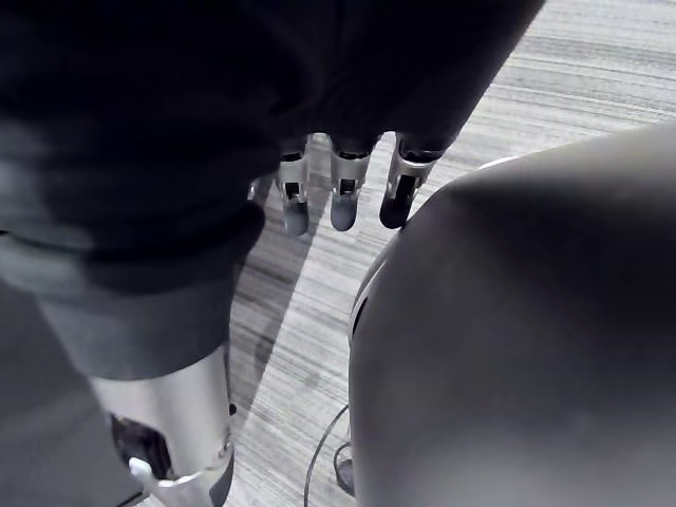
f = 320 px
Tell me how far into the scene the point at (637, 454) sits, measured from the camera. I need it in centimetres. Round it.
About 5 cm.

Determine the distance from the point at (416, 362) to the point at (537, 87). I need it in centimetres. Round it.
About 62 cm.

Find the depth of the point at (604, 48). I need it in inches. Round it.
About 19 in.

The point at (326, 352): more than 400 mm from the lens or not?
Yep.

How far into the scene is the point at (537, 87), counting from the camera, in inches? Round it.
About 20 in.

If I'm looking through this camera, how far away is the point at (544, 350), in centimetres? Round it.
About 7 cm.

